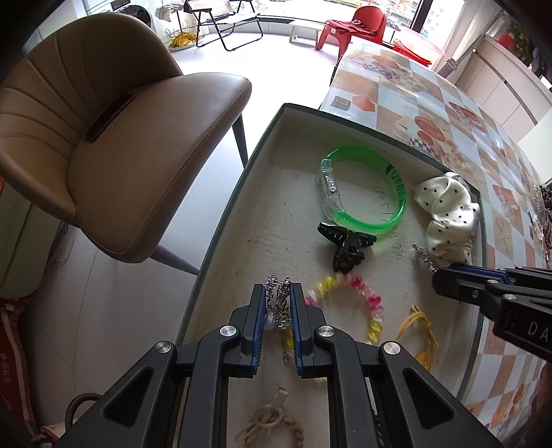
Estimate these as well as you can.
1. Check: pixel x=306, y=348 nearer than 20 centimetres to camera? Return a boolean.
true
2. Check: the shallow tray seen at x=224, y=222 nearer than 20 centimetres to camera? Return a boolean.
true
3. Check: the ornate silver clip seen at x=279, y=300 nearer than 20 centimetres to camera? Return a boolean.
true
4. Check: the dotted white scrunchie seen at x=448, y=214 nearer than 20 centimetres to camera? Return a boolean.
true
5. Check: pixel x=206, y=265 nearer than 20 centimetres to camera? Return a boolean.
true
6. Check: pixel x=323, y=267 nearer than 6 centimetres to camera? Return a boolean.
false
